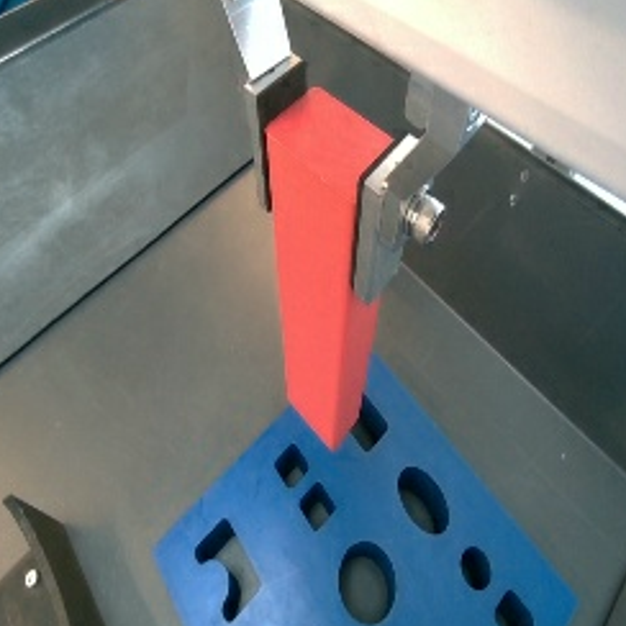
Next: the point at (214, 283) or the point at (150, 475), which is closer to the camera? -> The point at (150, 475).
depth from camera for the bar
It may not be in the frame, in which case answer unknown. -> 14.3 centimetres.
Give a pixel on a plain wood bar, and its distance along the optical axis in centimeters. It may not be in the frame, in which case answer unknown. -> unknown
